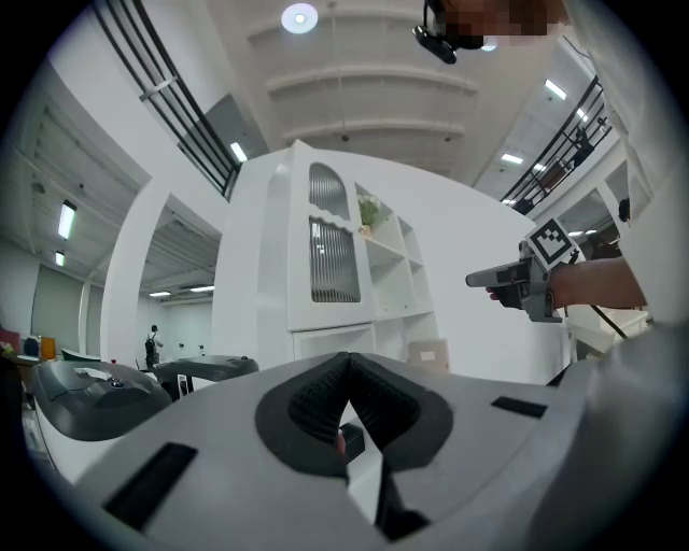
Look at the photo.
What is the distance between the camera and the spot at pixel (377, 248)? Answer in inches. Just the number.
28.7

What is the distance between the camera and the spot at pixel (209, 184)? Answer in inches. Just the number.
53.9

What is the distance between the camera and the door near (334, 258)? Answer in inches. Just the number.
18.2

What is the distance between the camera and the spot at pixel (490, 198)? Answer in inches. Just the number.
59.1

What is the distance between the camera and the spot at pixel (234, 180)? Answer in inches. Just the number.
78.0

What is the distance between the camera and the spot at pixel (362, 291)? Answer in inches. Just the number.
20.0

